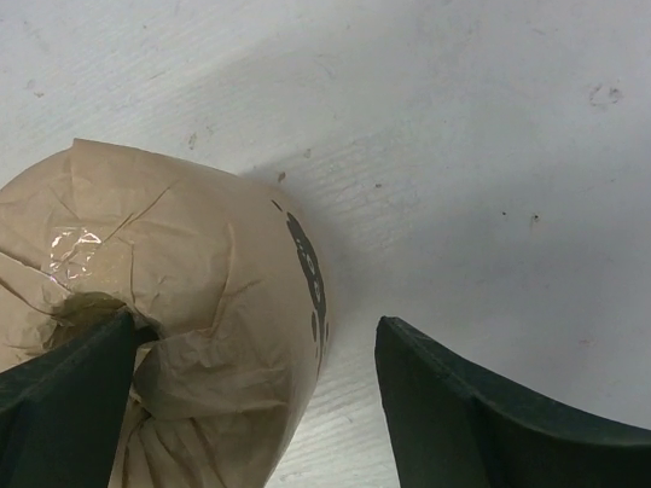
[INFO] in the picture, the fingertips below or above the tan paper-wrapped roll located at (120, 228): Below.
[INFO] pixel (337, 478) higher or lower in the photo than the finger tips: Lower.
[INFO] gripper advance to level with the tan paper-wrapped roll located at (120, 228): 0.9cm.
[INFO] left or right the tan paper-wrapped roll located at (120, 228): Left.
